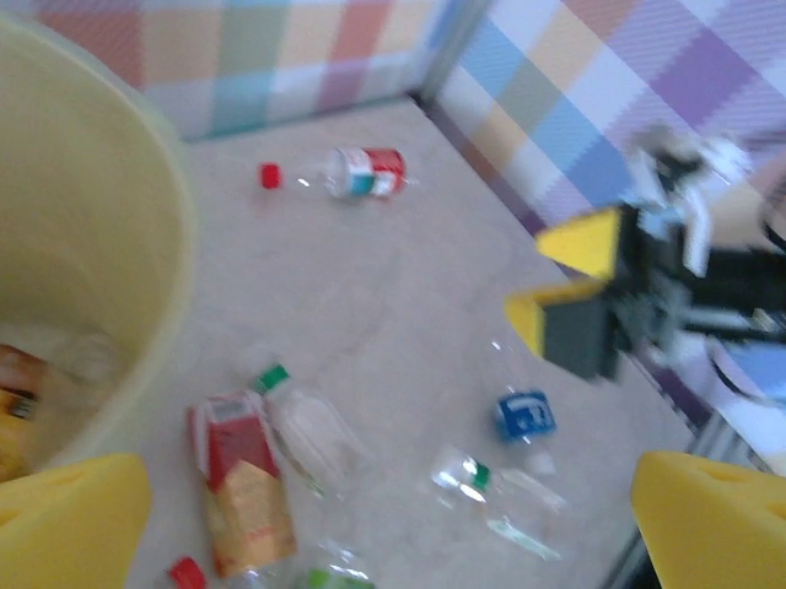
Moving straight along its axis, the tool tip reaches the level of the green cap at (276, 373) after 0.310 m.
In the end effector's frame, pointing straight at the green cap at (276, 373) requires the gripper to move down.
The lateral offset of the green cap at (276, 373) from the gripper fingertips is 0.103 m left.
